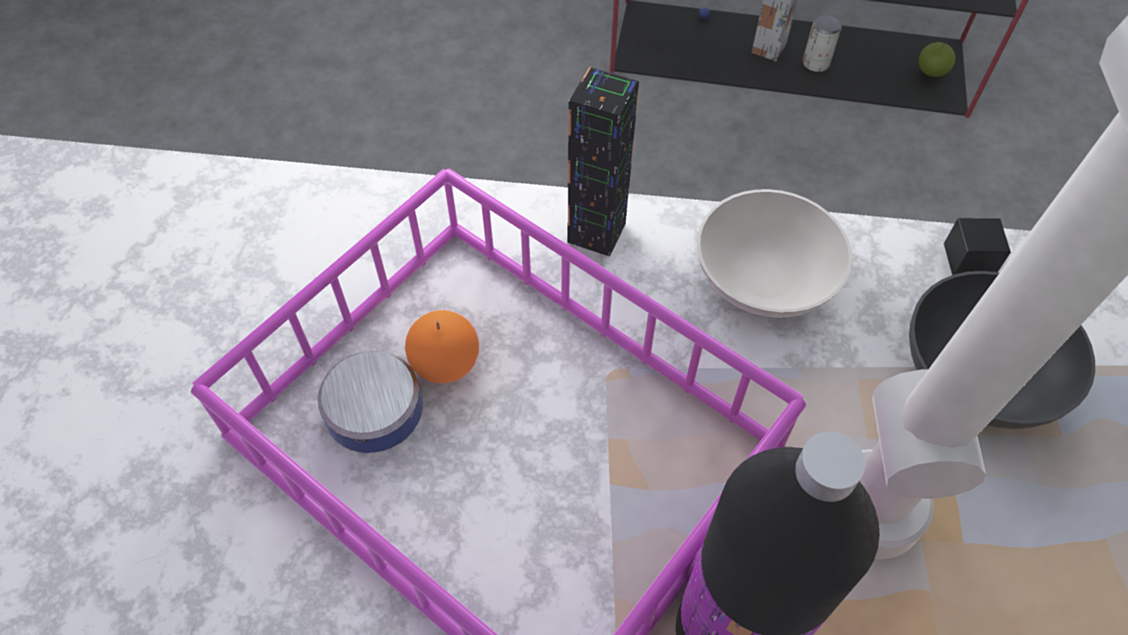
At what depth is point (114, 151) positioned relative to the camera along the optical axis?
3.205 ft

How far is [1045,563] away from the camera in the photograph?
737mm

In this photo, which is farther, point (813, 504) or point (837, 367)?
point (837, 367)

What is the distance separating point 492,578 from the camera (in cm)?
73.0

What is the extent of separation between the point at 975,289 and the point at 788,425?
268 millimetres

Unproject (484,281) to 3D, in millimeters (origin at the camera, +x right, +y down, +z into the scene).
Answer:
(-76, -34, 887)

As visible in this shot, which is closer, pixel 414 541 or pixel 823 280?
pixel 414 541

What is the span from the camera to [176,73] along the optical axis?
2266 mm

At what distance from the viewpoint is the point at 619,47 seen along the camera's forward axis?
7.591 ft

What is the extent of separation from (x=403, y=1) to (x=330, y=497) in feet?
6.584

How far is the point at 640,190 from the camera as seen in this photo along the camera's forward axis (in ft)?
6.776

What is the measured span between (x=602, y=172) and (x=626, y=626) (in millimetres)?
382

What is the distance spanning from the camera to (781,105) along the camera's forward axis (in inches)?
87.14

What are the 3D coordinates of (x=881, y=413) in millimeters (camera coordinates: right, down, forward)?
(221, 67, 646)

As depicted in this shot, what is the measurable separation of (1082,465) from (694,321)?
0.347 m

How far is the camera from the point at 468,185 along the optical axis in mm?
832

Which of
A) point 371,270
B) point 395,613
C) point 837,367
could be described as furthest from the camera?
point 371,270

